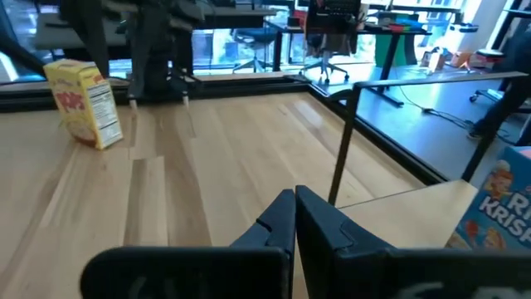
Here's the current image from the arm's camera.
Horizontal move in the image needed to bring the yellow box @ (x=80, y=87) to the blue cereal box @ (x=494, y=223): right.
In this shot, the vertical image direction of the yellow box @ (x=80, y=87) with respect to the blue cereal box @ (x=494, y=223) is up.
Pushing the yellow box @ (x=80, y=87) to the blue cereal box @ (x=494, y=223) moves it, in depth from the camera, closer
